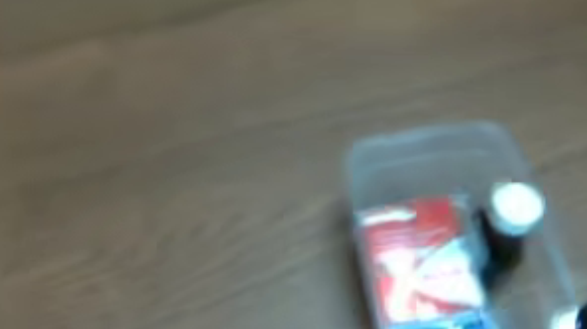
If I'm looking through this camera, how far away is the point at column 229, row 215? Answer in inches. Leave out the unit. 23
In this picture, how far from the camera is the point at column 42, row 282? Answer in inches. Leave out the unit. 22
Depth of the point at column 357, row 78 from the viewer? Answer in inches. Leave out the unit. 26
